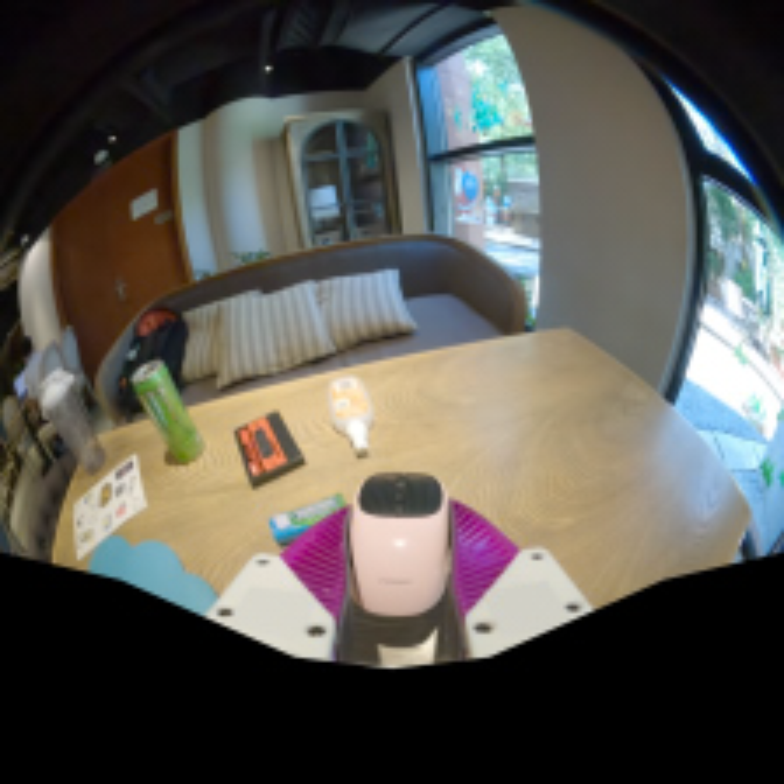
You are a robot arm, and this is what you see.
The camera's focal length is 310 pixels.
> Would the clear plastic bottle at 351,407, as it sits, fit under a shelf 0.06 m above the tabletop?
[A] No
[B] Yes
B
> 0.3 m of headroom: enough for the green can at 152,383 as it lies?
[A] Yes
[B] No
A
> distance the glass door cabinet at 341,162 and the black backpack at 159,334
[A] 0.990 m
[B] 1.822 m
B
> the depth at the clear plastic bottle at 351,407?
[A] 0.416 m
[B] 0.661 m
A
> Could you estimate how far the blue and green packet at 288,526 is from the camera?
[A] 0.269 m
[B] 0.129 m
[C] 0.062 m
A
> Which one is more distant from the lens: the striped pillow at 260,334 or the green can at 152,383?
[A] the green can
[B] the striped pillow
B
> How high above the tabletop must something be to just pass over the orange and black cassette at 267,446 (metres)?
0.016 m.
